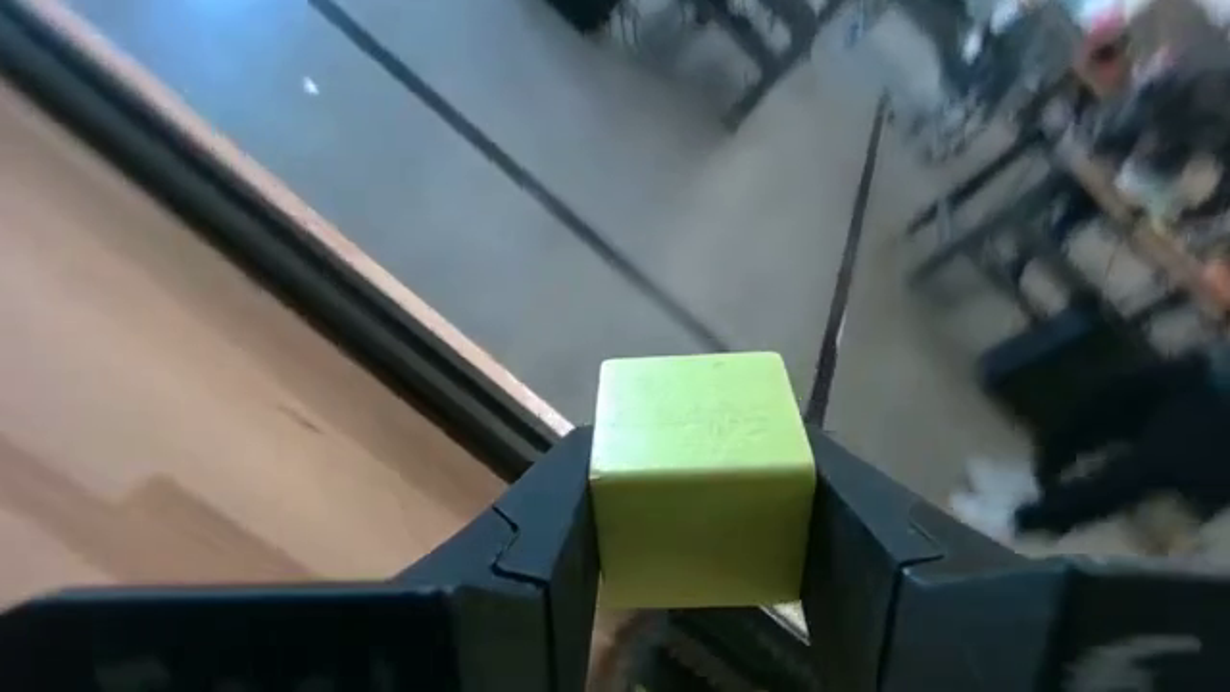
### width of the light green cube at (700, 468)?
approx. 0.030 metres

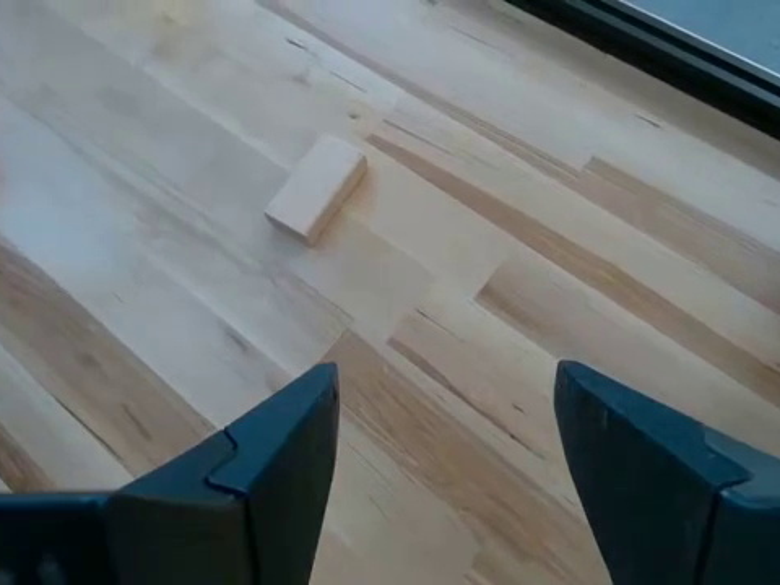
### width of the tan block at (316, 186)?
approx. 0.035 metres

